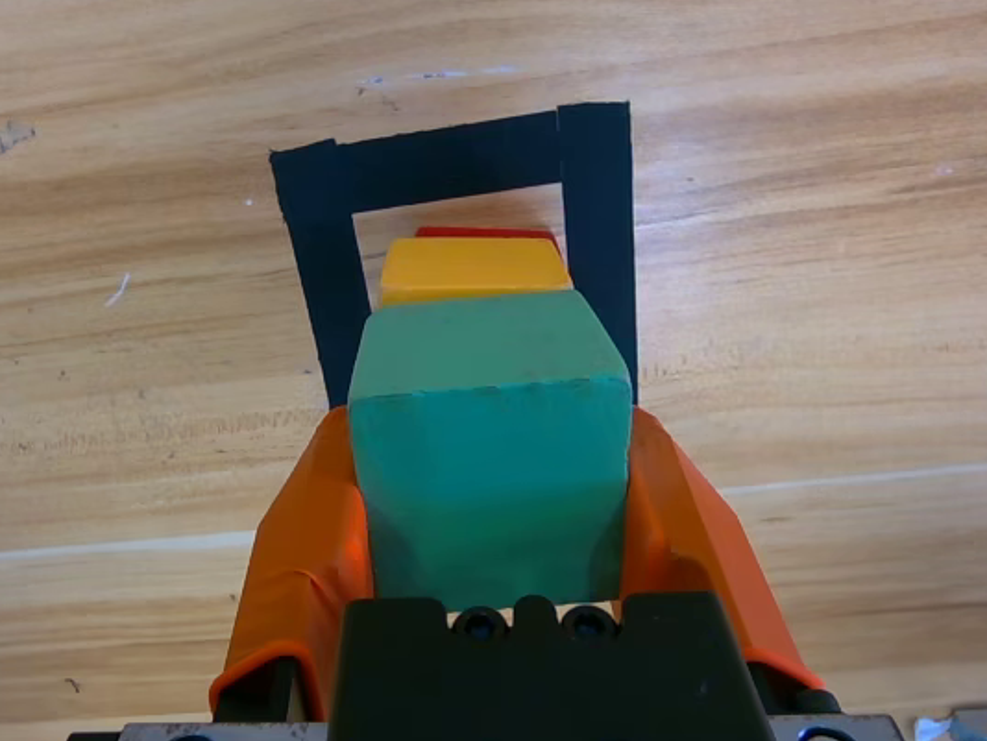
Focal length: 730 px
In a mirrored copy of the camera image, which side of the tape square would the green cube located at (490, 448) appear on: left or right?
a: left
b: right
a
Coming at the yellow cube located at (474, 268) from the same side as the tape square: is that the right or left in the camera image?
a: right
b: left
b
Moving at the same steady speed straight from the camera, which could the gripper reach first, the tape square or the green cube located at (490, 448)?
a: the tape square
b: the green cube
b
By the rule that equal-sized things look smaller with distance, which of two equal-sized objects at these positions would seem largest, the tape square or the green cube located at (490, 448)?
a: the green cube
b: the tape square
a
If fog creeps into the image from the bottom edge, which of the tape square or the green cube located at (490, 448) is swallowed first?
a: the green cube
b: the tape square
a
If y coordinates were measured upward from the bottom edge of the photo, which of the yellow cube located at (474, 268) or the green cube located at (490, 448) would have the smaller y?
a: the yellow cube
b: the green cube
b
